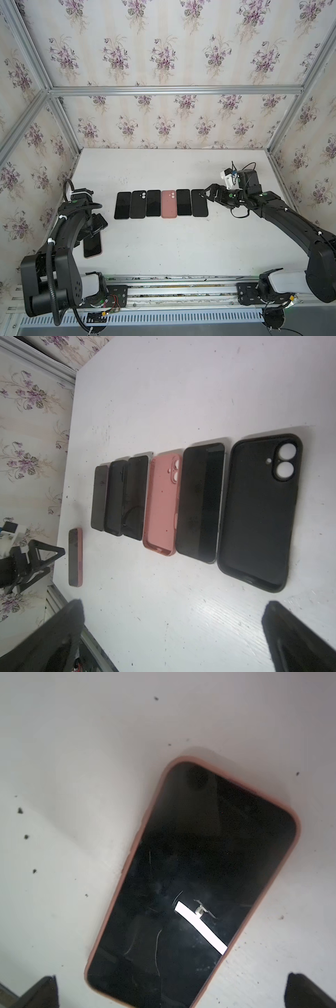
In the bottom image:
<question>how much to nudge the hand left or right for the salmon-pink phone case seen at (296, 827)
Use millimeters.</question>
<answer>61 millimeters to the right</answer>
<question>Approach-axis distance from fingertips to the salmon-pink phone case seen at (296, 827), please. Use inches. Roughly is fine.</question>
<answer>2 inches</answer>
